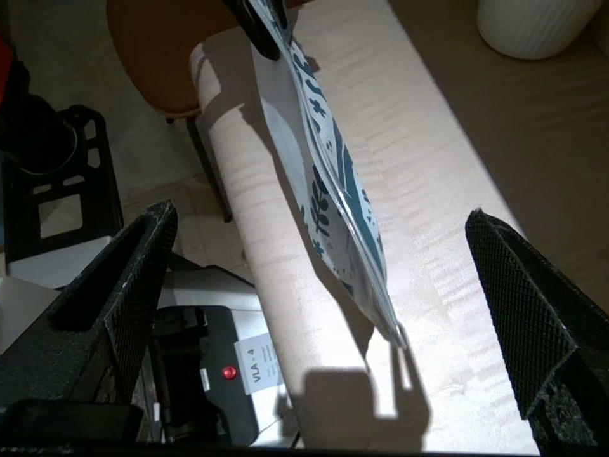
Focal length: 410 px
**Question:** Is the separation between the spot at (141,343) and the camera under 3.7 cm? Write 1 for yes and 0 for no.
**Answer:** 0

**Question:** The spot at (64,66) and the spot at (266,311): distance? Answer in centimetres.
**Answer:** approximately 168.5 cm

**Question:** What's the distance from my viewpoint to the spot at (169,134)? Answer in centimetres.
**Answer:** approximately 137.9 cm

**Question:** Quick one: depth of the spot at (63,225)? Answer in centimetres.
**Answer:** approximately 55.3 cm

**Question:** For this image, determine the depth of the spot at (464,209). Answer in centimetres.
**Answer:** approximately 34.1 cm

